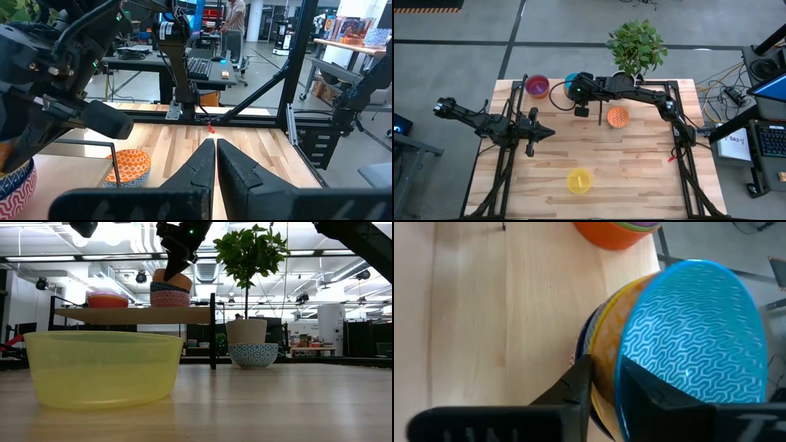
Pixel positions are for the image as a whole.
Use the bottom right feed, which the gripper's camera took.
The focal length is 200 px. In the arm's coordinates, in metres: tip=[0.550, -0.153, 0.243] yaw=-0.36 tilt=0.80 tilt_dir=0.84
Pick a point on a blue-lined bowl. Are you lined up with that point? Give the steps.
Blue-lined bowl: at (687, 344)
Going straight down, the gripper lands at: (542, 393)
Gap right in the image ≈ 0.073 m
Gap up in the image ≈ 0.023 m
Image right, in the arm's axes = (cos(yaw), sin(yaw)) = (cos(-0.36), sin(-0.36)) = (0.936, -0.352)
Image up, in the arm's axes = (-sin(yaw), cos(yaw)) = (0.352, 0.936)
Move = gap right * image right + gap up * image up = 0.073 * (0.936, -0.352) + 0.023 * (0.352, 0.936) = (0.076, -0.004) m
Target = tip + move = (0.550, -0.153) + (0.076, -0.004) = (0.626, -0.157) m
Distance to move = sqrt(0.076^2 + (-0.004)^2) = 0.076 m
Lined up (within 0.02 m)? 0.076 >= 0.02, so no
